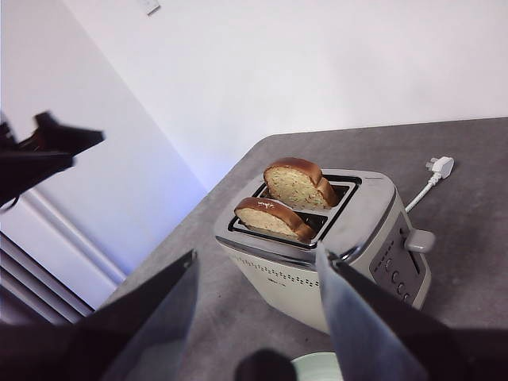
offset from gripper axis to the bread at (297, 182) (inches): right: 1.9 and down: 3.5
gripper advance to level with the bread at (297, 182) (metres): 0.322
